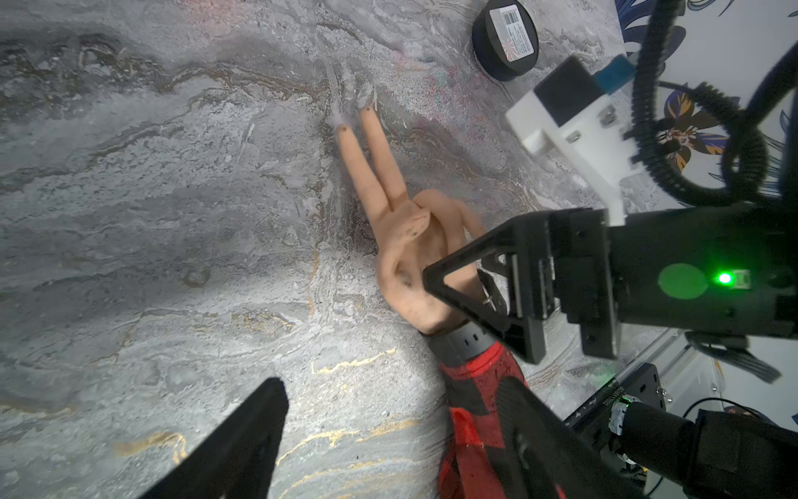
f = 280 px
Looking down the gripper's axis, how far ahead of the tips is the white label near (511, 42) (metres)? 0.294
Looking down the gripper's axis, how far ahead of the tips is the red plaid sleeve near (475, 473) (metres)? 0.052
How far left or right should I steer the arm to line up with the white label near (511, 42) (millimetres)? right: 129
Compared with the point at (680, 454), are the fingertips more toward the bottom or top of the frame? Top.
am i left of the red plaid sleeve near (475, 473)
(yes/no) Yes.
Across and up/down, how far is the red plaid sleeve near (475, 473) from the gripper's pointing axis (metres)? right: 0.064, down: 0.162
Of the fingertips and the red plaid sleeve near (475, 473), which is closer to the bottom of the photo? The red plaid sleeve near (475, 473).
